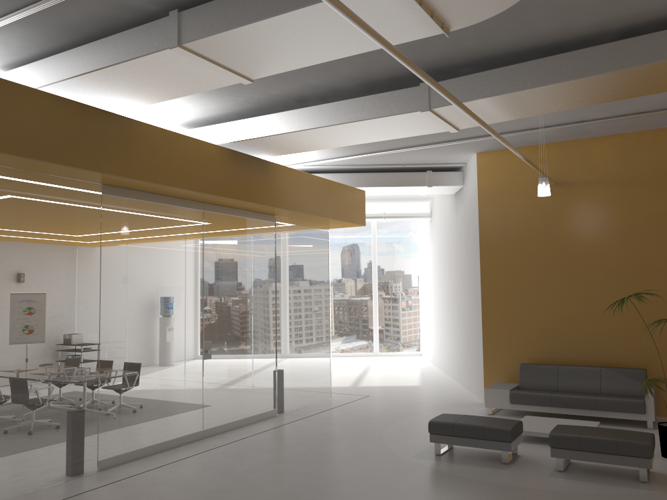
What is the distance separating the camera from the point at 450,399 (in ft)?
35.9

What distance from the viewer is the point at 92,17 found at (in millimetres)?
5419

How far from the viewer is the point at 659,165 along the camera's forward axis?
9.34m

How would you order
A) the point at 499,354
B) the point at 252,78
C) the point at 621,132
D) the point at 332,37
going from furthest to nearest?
the point at 499,354, the point at 621,132, the point at 252,78, the point at 332,37

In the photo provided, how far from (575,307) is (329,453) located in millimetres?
5038

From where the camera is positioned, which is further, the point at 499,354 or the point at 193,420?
the point at 499,354

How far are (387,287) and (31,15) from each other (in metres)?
14.5

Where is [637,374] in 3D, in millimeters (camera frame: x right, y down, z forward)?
(4610, 1888, 8993)

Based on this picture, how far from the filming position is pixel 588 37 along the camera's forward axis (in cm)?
597

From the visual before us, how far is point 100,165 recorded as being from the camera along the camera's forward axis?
638 centimetres

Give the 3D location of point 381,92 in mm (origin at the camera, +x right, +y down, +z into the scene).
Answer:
(569, -1851, 6999)

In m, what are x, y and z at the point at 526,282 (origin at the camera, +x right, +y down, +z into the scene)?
(3.35, 0.56, 10.28)

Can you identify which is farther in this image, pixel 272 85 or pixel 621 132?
pixel 621 132

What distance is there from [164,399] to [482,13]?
587cm

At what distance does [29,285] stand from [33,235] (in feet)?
1.72

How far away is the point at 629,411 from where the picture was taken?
8.40 metres

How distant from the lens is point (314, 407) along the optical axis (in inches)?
408

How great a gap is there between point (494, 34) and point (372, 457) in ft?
16.1

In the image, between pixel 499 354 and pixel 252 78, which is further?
pixel 499 354

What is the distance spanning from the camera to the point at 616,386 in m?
9.05

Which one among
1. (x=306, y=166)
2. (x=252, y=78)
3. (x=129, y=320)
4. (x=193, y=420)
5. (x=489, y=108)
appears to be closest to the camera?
(x=252, y=78)

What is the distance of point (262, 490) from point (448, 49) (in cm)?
492

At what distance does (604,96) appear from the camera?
21.1ft
